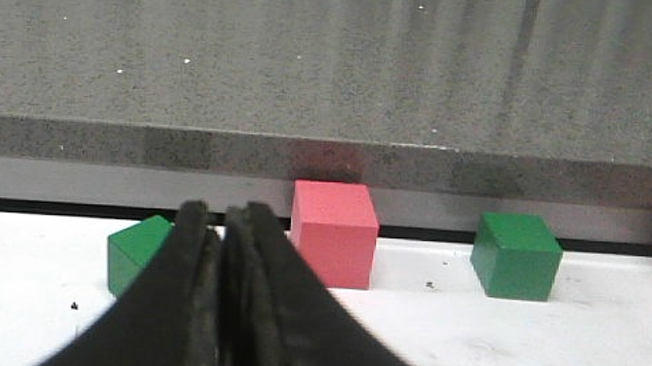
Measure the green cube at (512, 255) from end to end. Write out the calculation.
Physical span ≈ 6.6 cm
Endpoints: (473, 252), (560, 260)
Span in the image = sqrt((560 - 473)^2 + (260 - 252)^2) = 87 px
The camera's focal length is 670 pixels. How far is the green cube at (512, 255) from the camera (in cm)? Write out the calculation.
Depth = focal length * physical span / span in the image = 670 * 6.6 / 87 = 50.8 cm
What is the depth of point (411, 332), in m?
0.495
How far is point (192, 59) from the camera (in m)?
0.701
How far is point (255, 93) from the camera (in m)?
0.633
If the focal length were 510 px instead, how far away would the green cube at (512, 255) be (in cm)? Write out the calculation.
Depth = focal length * physical span / span in the image = 510 * 6.6 / 87 = 38.7 cm
